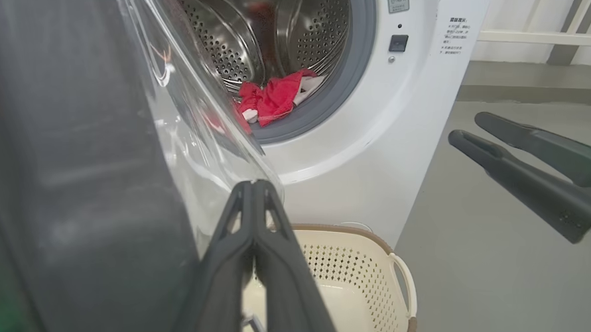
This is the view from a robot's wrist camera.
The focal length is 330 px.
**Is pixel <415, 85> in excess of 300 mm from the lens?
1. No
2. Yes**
2. Yes

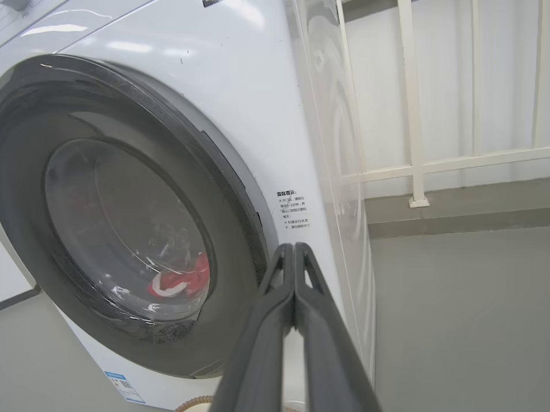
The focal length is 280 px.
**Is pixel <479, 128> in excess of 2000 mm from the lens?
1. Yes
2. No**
2. No

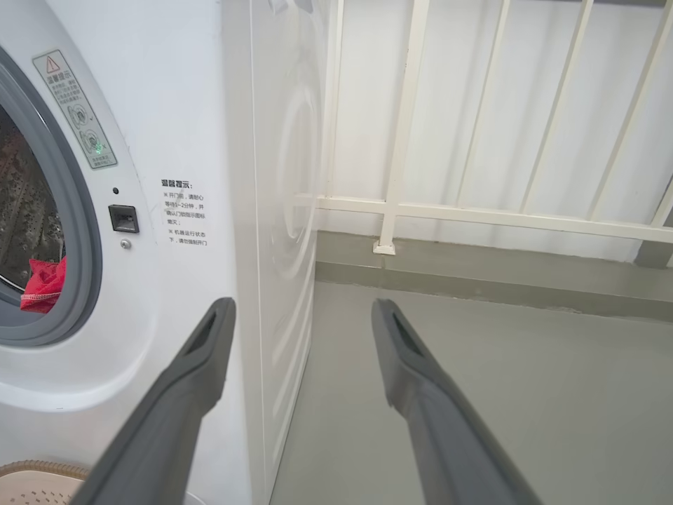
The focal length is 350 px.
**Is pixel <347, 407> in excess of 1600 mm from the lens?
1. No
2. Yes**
1. No

